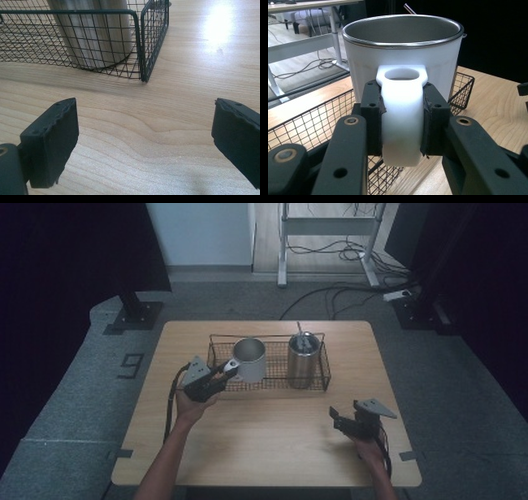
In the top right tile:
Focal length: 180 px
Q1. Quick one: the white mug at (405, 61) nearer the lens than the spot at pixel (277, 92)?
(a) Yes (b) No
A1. a

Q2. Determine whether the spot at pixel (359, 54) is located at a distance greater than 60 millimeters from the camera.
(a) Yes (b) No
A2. a

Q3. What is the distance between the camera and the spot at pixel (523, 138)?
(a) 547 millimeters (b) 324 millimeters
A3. b

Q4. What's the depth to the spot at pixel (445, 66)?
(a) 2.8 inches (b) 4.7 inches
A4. b

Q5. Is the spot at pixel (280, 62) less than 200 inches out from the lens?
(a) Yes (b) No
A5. a

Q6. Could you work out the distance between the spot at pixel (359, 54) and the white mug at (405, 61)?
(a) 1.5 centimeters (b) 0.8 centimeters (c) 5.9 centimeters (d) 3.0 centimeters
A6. d

